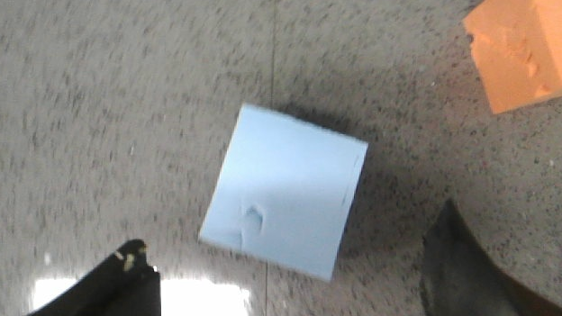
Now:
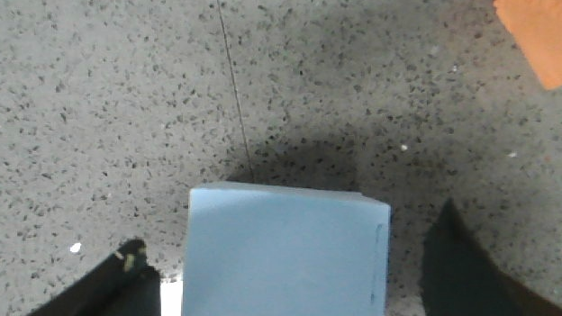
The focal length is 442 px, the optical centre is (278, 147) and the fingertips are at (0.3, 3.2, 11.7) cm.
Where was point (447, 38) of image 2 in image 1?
[432, 62]
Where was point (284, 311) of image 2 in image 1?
[285, 197]
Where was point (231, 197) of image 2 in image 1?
[265, 118]
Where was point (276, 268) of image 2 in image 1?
[285, 168]
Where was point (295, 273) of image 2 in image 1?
[297, 174]
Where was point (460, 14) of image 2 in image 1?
[445, 47]
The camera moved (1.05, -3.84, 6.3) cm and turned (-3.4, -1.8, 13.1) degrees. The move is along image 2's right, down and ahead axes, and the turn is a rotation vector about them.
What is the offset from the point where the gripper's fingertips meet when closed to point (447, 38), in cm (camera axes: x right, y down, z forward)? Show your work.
Same point in image 1: (432, 62)
Lens distortion: small
Without the rotation = (432, 62) rotated by (3.4, 1.8, -13.1) degrees = (423, -2)
Disparity in y = -2 - 38 = -40 px
Pixels from centre = -2 - 147 = -149 px
Depth = (focal length * move down - pixels from centre * move ahead) / disparity = (442 * (-3.84) - (-149) * 6.3) / (-40) = (-1697.28 - (-938.7)) / (-40) = -758.58 / (-40) = 19.0 cm
Right of the camera = (x - centre x) * depth / focal length = (447 - 278) * 19.0 / 442 = 7.3 cm
Down from the camera = (y - centre y) * depth / focal length = (38 - 147) * 19.0 / 442 = -4.7 cm
From the fingertips = (right, down, depth) - fingertips = (7.3, -4.7, 19.0) - (0.3, 3.2, 11.7) = (7.0, -7.9, 7.3) cm
Is that point where the fingertips would close? no
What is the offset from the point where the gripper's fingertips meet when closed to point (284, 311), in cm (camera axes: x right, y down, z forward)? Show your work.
Same point in image 1: (285, 197)
Lens distortion: small
Without the rotation = (285, 197) rotated by (3.4, 1.8, -13.1) degrees = (307, 166)
Disparity in y = 166 - 311 = -145 px
Pixels from centre = 166 - 147 = 19 px
Depth = (focal length * move down - pixels from centre * move ahead) / disparity = (442 * (-3.84) - 19 * 6.3) / (-145) = (-1697.28 - 119.7) / (-145) = -1816.98 / (-145) = 12.5 cm
Right of the camera = (x - centre x) * depth / focal length = (284 - 278) * 12.5 / 442 = 0.2 cm
Down from the camera = (y - centre y) * depth / focal length = (311 - 147) * 12.5 / 442 = 4.6 cm
From the fingertips = (right, down, depth) - fingertips = (0.2, 4.6, 12.5) - (0.3, 3.2, 11.7) = (-0.1, 1.4, 0.8) cm
Is that point where the fingertips would close? maybe
